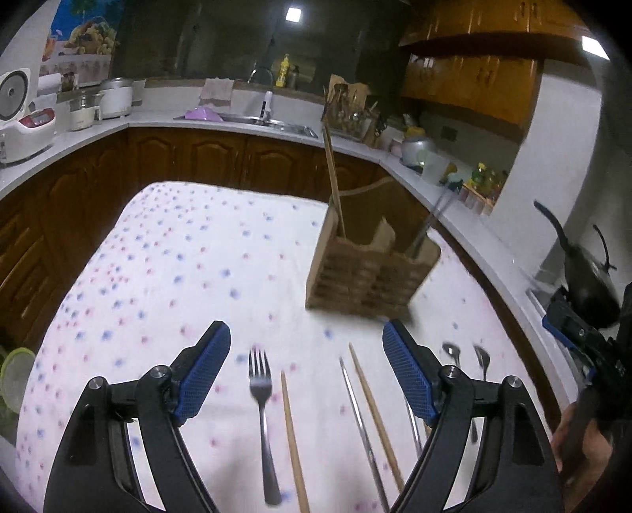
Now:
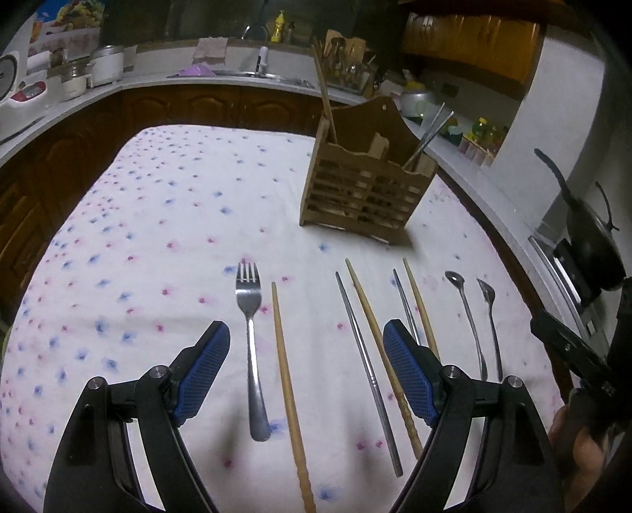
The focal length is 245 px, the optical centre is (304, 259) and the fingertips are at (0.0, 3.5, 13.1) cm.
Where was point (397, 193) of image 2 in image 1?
[400, 279]
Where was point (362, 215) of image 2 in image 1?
[365, 300]
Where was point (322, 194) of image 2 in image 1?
[329, 284]
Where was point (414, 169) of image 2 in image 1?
[417, 254]
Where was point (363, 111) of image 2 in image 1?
[369, 195]
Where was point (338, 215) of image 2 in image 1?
[342, 301]
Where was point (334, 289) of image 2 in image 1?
[337, 375]
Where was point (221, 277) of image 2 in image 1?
[233, 366]
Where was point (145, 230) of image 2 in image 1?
[156, 309]
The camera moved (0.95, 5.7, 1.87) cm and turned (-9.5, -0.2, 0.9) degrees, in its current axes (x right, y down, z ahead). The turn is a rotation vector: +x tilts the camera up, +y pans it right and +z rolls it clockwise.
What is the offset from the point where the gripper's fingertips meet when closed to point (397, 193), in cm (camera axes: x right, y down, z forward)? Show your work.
Match in image 1: (400, 279)
Lens distortion: too large to triangulate
Estimated depth ≈ 27.9 cm
Right of the camera ≈ 11.6 cm
Down from the camera ≈ -8.2 cm
Offset = (right, down, depth) − fingertips = (11.6, -8.2, 27.9) − (0.0, 3.5, 13.1) = (11.6, -11.7, 14.8) cm
If I closed now, would that point be between the fingertips? no
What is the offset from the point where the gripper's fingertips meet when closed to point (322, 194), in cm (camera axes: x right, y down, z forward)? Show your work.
Match in image 1: (329, 284)
Lens distortion: small
Corrected for the turn = (329, 284) rotated by (9.5, 0.2, -0.9) degrees = (330, 243)
Parallax in y = 243 − 194 = 49 px
Pixels from centre = 243 − 259 = -16 px
Depth = (focal length × move down − pixels from centre × move ahead) / parallax = (245 × 5.7 − (-16) × 1.87) / 49 = (1396.5 − (-29.92)) / 49 = 1426.42 / 49 = 29.1 cm
Right of the camera ≈ 2.3 cm
Down from the camera ≈ -7.9 cm
Offset = (right, down, depth) − fingertips = (2.3, -7.9, 29.1) − (0.0, 3.5, 13.1) = (2.3, -11.4, 16.0) cm
If I closed now, would that point be between the fingertips? no
